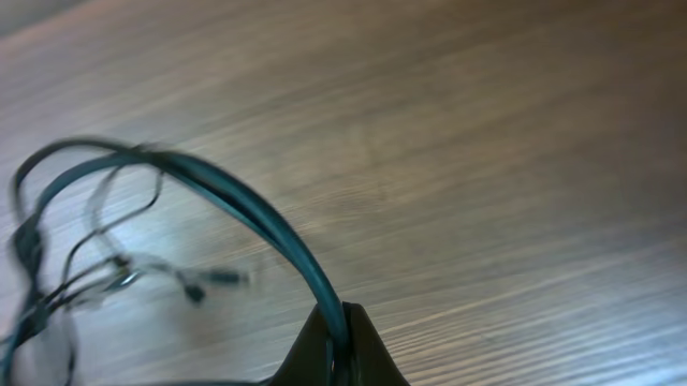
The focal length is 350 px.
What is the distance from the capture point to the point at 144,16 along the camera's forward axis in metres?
0.44

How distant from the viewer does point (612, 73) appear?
359 millimetres

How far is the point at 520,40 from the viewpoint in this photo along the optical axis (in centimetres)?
37.5

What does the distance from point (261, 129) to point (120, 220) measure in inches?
7.97

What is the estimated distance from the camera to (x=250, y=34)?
1.368 feet

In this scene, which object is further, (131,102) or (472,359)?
(131,102)

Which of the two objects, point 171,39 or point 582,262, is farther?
point 171,39

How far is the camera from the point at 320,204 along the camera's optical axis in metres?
0.38

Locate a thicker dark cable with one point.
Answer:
[248,204]

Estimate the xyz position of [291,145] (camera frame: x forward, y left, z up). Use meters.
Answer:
(0.396, 0.055, 0.053)

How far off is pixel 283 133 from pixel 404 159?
0.455 ft

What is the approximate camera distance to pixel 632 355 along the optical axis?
33.0 centimetres

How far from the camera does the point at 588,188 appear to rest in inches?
13.80

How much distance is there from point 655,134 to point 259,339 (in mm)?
462

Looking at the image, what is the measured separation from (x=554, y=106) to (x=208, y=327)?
444mm

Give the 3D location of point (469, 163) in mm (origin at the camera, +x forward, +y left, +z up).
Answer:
(368, -137, 31)

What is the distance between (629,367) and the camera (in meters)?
0.33

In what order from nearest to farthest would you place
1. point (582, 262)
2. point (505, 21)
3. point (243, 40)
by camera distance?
1. point (582, 262)
2. point (505, 21)
3. point (243, 40)
